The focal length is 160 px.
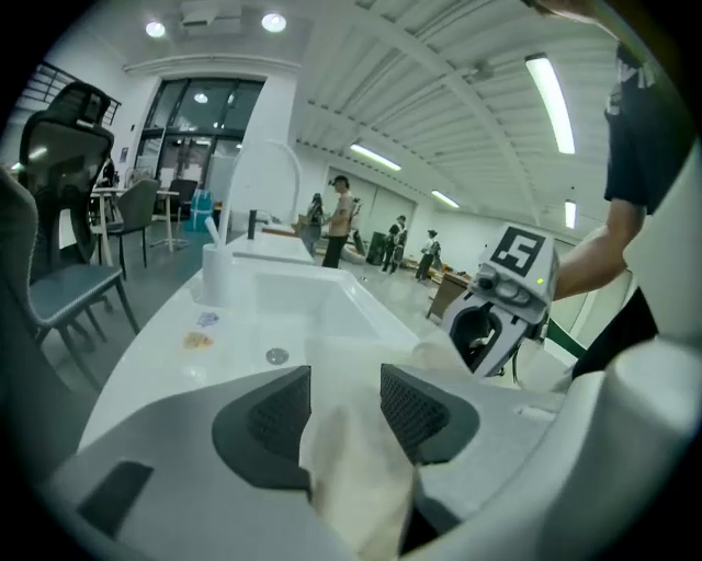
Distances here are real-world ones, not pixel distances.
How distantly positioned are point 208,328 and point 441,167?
4.399 meters

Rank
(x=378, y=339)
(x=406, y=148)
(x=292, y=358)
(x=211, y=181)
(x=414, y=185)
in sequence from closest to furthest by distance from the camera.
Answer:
(x=378, y=339)
(x=292, y=358)
(x=406, y=148)
(x=211, y=181)
(x=414, y=185)

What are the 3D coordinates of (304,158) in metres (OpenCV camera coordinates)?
(-1.200, -3.273, 3.658)

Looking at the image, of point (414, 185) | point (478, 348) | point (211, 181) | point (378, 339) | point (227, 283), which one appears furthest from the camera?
point (414, 185)

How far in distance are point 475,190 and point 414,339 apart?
4792mm

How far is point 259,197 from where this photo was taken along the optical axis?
11.896ft

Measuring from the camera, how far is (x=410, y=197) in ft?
15.607

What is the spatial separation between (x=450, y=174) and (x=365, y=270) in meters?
3.092

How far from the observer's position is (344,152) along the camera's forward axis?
368.2 cm

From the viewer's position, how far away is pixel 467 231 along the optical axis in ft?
14.181

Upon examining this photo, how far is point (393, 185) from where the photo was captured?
455.0 cm

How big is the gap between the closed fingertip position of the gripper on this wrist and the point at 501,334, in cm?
16.0

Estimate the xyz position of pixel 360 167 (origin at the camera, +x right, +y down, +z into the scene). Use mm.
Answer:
(288, -3333, 4184)

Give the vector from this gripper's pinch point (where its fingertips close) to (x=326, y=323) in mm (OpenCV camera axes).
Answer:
(-86, 80, 418)

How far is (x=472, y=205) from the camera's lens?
402.6 cm

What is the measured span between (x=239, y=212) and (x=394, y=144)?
391.3cm

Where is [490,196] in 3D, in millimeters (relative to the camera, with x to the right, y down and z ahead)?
(3482, -2145, 3099)

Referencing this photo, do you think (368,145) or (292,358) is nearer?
(292,358)

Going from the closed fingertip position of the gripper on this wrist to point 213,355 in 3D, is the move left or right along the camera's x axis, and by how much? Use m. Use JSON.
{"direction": "left", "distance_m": 0.198}

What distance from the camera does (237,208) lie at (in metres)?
3.517

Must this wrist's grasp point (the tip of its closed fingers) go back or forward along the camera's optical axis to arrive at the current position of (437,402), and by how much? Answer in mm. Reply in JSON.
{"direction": "back", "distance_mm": 60}

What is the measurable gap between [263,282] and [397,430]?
0.511 meters

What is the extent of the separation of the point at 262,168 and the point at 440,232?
5.566 metres

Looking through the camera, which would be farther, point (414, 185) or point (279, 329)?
point (414, 185)

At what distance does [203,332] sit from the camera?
0.199m

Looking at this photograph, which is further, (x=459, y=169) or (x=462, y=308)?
(x=459, y=169)

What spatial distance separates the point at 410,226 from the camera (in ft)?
17.081
